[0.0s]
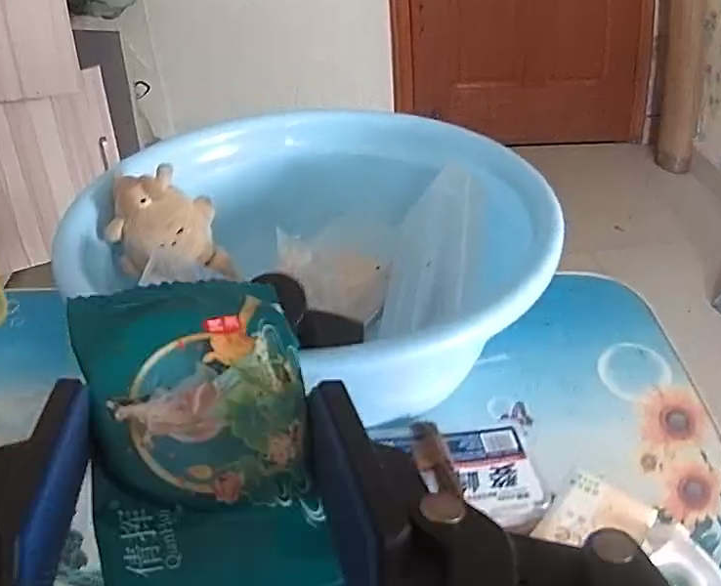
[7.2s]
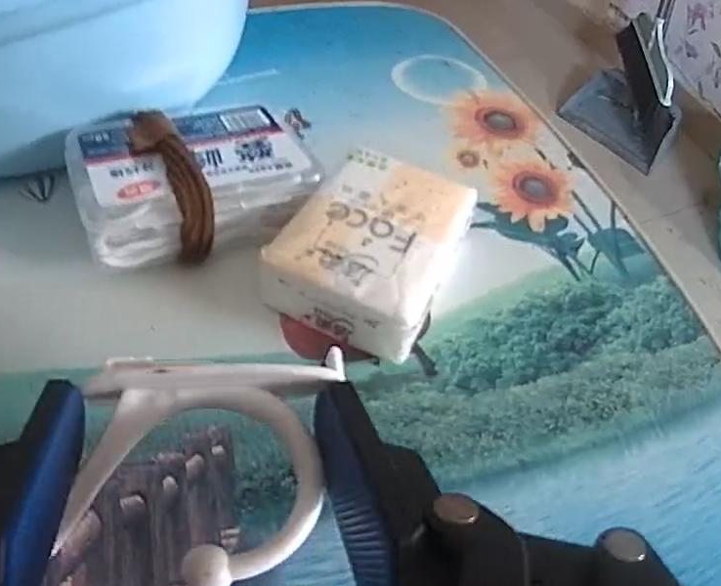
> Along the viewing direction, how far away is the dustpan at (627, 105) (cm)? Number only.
127.7
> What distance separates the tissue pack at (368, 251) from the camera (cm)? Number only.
16.8
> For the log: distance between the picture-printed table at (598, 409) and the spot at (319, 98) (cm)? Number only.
17.8
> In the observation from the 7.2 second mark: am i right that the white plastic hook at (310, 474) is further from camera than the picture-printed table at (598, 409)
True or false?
false
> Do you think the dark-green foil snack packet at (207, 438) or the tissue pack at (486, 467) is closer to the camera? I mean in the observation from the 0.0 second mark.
dark-green foil snack packet
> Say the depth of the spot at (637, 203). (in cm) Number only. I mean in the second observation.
110.2
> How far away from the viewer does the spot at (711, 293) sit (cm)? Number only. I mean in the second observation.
96.5
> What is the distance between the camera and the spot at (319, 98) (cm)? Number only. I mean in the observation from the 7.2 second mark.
26.1
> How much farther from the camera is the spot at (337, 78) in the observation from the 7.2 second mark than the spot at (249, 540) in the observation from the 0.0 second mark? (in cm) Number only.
17.2
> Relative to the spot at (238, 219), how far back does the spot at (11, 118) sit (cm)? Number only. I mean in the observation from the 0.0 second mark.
55.0
